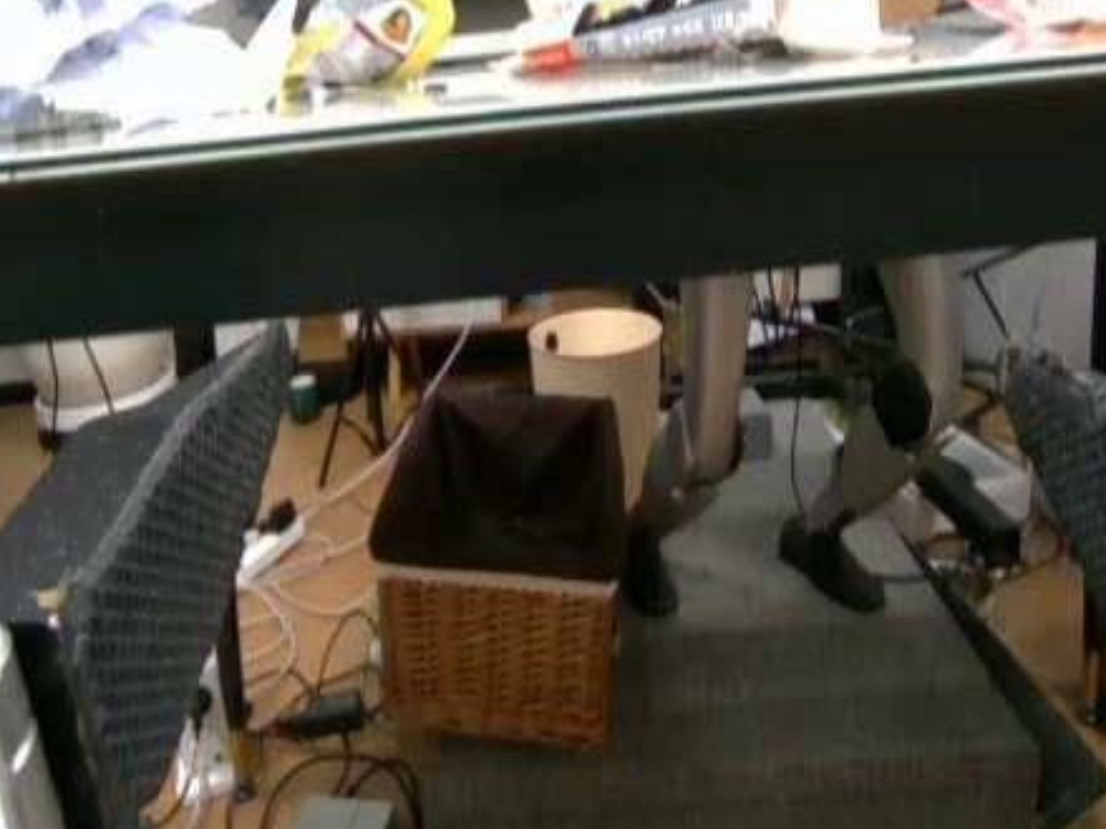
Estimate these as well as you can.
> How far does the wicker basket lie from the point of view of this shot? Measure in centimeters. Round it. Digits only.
104
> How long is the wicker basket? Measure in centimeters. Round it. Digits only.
29
